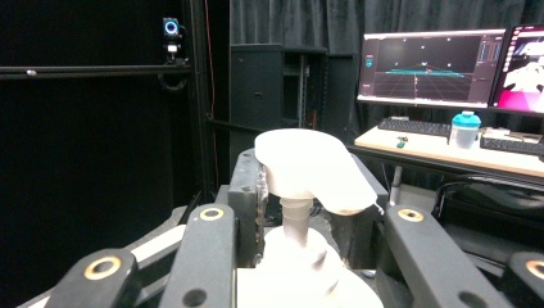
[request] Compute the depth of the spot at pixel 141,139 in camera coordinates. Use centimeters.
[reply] It's roughly 145.3 centimeters from the lens.
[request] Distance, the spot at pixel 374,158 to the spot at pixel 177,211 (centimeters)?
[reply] 127.8 centimeters
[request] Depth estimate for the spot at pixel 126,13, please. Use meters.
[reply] That's 1.237 meters.
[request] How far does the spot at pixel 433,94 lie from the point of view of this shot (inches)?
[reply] 54.6 inches from the camera.
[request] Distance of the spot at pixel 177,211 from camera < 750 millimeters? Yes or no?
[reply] no
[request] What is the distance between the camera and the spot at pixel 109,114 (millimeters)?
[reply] It's about 1276 millimeters away.
